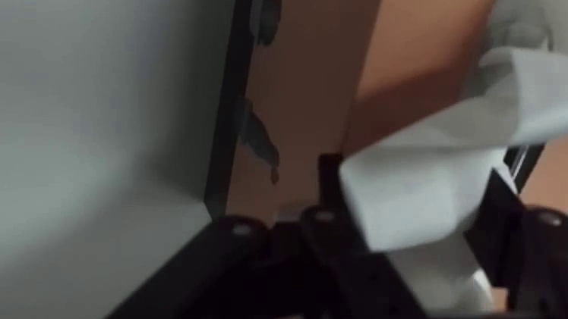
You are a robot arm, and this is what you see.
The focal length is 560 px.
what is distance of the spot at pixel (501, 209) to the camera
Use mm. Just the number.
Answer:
137
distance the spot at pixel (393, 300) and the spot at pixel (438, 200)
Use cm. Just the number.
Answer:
5.7
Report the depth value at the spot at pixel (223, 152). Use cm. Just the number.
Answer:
25.7
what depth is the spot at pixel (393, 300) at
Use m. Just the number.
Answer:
0.092
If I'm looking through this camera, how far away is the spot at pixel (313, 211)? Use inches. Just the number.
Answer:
5.1
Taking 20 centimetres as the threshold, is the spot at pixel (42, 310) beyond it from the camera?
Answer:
Yes.
